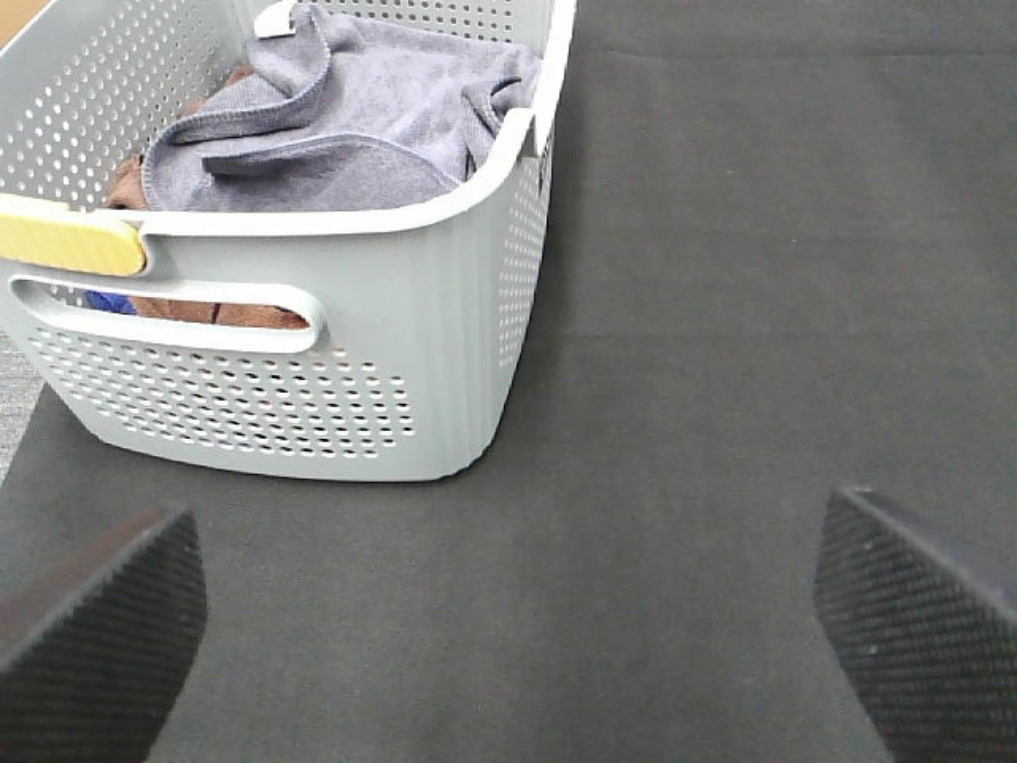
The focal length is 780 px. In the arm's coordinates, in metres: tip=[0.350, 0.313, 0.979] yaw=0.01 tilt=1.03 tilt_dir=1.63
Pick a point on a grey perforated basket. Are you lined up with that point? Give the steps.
Grey perforated basket: pixel (383, 374)
Going straight down, the gripper lands: below the picture
Error right in the picture: about -0.059 m
Error up in the picture: about 0.146 m
Picture right, in the arm's axes = (cos(yaw), sin(yaw)) = (cos(0.01), sin(0.01)) = (1.000, 0.010)
Picture up, in the arm's axes = (-sin(yaw), cos(yaw)) = (-0.010, 1.000)
Move = error right * picture right + error up * picture up = -0.059 * (1.000, 0.010) + 0.146 * (-0.010, 1.000) = (-0.060, 0.145) m
Goal = tip + move = (0.350, 0.313) + (-0.060, 0.145) = (0.290, 0.458) m
Length of the move = sqrt((-0.060)^2 + 0.145^2) = 0.157 m
Lined up (within 0.02 m)? 0.157 >= 0.02, so no
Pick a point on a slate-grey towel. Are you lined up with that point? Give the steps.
Slate-grey towel: pixel (358, 120)
Going straight down, the gripper lands: below the picture
Error right in the picture: about -0.105 m
Error up in the picture: about 0.378 m
Picture right, in the arm's axes = (cos(yaw), sin(yaw)) = (cos(0.01), sin(0.01)) = (1.000, 0.010)
Picture up, in the arm's axes = (-sin(yaw), cos(yaw)) = (-0.010, 1.000)
Move = error right * picture right + error up * picture up = -0.105 * (1.000, 0.010) + 0.378 * (-0.010, 1.000) = (-0.109, 0.377) m
Goal = tip + move = (0.350, 0.313) + (-0.109, 0.377) = (0.241, 0.690) m
Length of the move = sqrt((-0.109)^2 + 0.377^2) = 0.392 m
Lined up (within 0.02 m)? 0.392 >= 0.02, so no
